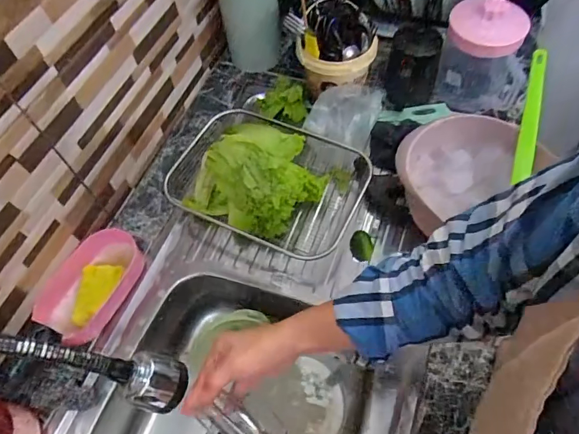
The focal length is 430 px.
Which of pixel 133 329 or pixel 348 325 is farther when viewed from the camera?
pixel 133 329

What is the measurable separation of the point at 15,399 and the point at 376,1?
91.2 centimetres

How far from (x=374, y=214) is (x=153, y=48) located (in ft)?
1.410

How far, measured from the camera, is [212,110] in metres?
0.824

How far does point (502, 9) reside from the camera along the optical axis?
657 mm

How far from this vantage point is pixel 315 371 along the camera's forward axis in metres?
0.596

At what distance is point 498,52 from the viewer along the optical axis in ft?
2.197

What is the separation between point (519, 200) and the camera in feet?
1.142

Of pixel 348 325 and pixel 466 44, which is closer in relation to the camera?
pixel 348 325

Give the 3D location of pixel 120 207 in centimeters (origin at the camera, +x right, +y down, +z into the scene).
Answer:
(-27.1, -1.6, 69.7)

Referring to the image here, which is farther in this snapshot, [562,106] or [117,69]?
[562,106]

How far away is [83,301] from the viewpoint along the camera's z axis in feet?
2.006

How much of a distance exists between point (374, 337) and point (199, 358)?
29.7cm

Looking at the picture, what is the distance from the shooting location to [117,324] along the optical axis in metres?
0.624

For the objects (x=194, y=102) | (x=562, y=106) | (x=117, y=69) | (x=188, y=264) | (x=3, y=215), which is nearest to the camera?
(x=3, y=215)

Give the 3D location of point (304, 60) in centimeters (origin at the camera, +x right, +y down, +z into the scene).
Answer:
(2.5, -25.9, 70.5)

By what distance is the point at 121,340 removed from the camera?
2.029 ft

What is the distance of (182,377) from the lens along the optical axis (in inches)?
15.84

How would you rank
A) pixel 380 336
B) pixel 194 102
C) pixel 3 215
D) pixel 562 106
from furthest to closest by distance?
pixel 562 106, pixel 194 102, pixel 3 215, pixel 380 336

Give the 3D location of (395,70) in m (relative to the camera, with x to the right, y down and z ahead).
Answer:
(0.206, -0.282, 0.820)

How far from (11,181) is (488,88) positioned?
769 millimetres

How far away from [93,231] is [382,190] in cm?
44.7

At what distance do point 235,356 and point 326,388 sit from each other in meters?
0.216
